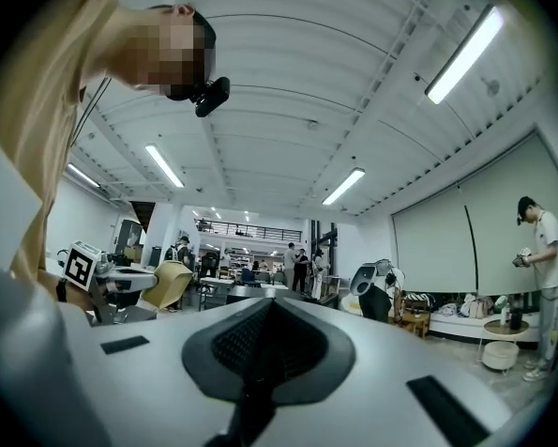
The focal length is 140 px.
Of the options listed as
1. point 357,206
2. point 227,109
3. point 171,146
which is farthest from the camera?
point 357,206

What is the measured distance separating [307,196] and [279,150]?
5.014 ft

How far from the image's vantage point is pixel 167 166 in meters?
2.04

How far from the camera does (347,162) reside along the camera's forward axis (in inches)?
86.29

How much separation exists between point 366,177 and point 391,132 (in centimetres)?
108.7

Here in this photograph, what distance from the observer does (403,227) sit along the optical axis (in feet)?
8.78

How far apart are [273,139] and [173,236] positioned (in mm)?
3539

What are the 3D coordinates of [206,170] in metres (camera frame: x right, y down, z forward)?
(-1.498, -1.118, 2.679)

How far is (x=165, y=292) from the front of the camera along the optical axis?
24.5cm

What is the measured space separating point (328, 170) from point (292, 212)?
6.167 ft

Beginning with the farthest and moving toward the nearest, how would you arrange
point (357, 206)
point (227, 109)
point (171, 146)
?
point (357, 206)
point (171, 146)
point (227, 109)

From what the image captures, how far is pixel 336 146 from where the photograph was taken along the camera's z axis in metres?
1.96

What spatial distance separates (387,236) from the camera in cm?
300.3

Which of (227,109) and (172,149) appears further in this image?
(172,149)

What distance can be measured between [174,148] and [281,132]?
6.234 feet

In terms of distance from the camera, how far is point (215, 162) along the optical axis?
2276 millimetres

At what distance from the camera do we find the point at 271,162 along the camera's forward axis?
244.4 centimetres

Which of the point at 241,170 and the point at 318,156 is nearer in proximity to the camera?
the point at 318,156

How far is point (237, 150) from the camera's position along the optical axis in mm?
2180

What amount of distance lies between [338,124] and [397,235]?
9.439 ft

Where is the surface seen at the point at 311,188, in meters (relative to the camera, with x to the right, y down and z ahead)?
(0.745, -0.800, 3.144)

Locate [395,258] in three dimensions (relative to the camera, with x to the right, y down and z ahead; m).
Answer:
(2.764, 0.811, 2.790)

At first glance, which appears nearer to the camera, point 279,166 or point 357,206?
point 279,166
